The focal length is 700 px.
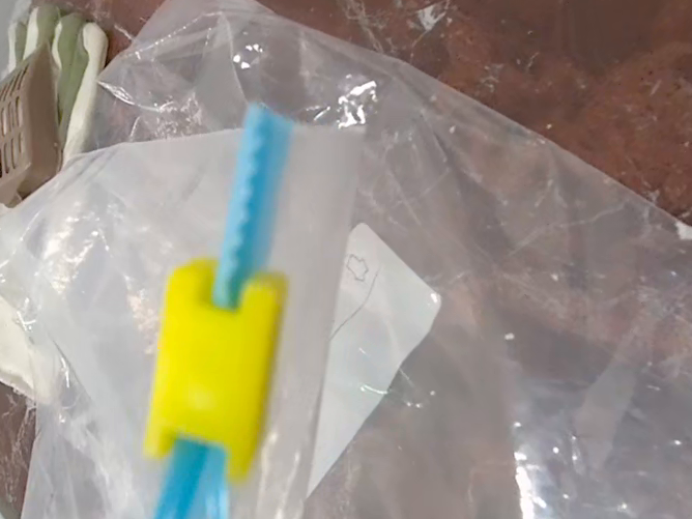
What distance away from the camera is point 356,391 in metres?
0.302

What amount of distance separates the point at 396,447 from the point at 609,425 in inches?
3.20

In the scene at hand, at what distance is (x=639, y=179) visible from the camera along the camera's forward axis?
0.794ft

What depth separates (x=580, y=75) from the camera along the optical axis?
0.835 ft

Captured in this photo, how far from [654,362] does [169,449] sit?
0.181 m

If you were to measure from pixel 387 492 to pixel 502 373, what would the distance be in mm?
67

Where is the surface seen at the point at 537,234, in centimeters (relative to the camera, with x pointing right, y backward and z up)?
(6.4, -26.0, 0.9)

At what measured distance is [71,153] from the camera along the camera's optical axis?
0.438 metres

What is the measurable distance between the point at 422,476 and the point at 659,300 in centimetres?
10.5

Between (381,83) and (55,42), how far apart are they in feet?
0.884

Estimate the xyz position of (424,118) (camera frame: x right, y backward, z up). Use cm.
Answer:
(2.9, -28.9, 5.4)

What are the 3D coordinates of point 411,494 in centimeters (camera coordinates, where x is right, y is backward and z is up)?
(2.2, -28.5, -8.4)

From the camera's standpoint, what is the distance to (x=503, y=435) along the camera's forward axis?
0.264 meters

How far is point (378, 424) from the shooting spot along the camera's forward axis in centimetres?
29.5

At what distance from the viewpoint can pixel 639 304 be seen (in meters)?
0.240

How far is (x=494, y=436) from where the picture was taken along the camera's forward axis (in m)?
0.266

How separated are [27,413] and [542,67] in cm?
39.4

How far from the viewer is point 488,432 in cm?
26.7
